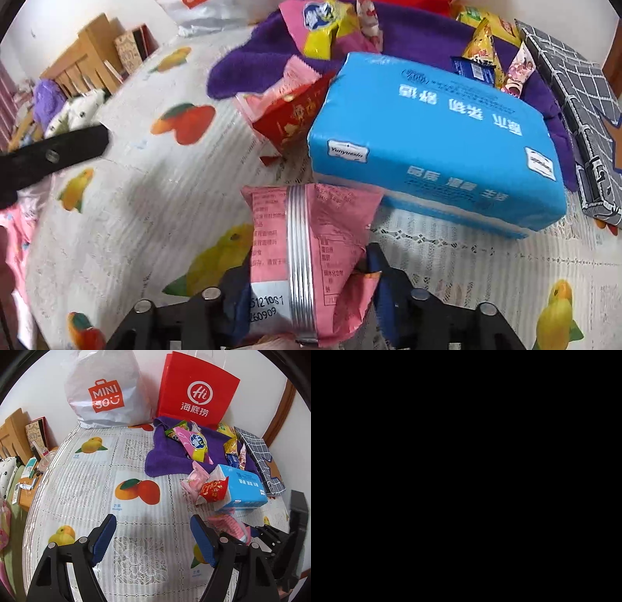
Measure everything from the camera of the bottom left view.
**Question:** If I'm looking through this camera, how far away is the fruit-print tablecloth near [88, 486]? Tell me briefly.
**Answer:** Somewhere near 0.205 m.

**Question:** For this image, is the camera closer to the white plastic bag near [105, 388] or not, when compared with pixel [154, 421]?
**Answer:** Yes

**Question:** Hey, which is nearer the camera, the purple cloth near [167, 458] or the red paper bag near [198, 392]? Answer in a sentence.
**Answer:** It looks like the purple cloth is nearer.

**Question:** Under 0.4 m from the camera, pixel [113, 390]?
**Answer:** Yes

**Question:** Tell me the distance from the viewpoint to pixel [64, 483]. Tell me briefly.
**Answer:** 0.196 m from the camera.

